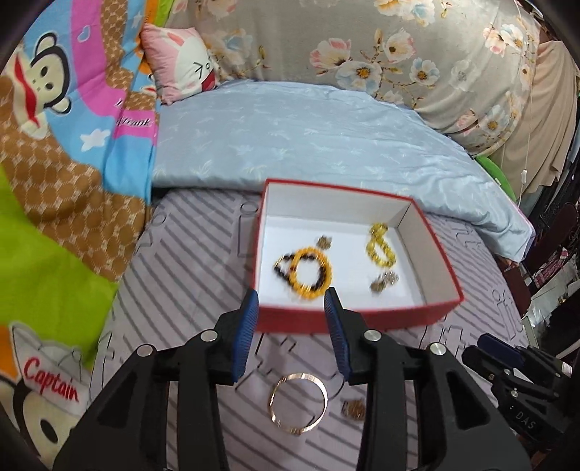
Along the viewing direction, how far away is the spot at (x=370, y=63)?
75.9 cm

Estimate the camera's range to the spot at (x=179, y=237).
27.6 cm

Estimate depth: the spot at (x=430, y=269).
25.7 cm

